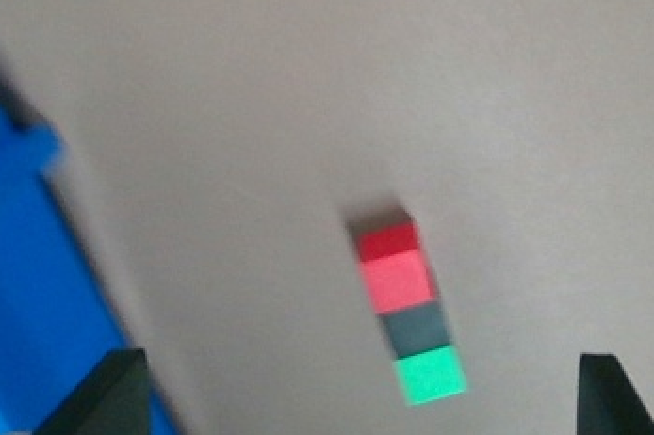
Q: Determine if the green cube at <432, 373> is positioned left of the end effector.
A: No.
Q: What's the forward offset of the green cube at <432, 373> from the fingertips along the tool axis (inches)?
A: ~11 inches.
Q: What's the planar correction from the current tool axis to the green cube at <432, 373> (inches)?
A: 1 inch right; 5 inches down.
